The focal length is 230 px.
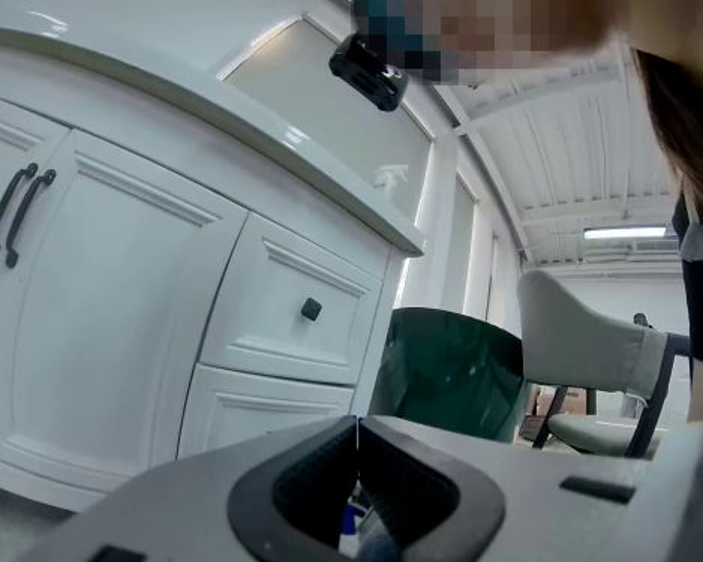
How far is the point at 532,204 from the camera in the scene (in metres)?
2.639

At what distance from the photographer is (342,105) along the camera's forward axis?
1.240 metres

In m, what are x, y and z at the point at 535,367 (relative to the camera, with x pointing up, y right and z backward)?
(-0.231, 0.520, -0.496)

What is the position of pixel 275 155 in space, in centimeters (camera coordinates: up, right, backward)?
(20.1, -12.0, -33.3)

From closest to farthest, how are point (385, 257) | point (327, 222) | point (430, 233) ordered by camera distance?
point (327, 222), point (385, 257), point (430, 233)

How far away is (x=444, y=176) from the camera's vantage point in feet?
5.929

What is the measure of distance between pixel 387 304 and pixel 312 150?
1.084 feet

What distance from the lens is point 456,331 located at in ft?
2.245

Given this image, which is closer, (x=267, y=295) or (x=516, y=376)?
(x=267, y=295)

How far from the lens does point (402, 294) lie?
1.599 meters

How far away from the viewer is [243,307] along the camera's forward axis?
0.307 m

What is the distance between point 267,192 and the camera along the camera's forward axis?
1.105 feet

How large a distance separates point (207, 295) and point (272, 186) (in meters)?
0.192

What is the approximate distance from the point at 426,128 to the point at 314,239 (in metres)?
2.085

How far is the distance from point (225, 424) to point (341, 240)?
36.5 cm

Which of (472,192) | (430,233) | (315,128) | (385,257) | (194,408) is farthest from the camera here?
(472,192)

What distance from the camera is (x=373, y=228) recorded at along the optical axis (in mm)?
469

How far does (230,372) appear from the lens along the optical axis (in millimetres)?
285

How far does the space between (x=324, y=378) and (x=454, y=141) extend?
237.4 cm

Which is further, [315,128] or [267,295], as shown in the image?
[315,128]

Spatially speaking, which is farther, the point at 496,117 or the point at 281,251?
the point at 496,117

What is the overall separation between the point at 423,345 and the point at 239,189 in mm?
706

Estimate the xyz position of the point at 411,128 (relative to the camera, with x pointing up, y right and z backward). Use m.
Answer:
(1.269, 0.477, -1.681)
